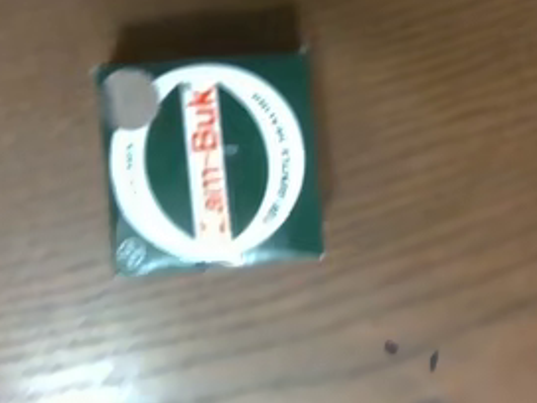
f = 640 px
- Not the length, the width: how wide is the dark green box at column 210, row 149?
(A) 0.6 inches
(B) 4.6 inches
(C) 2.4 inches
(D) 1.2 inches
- C
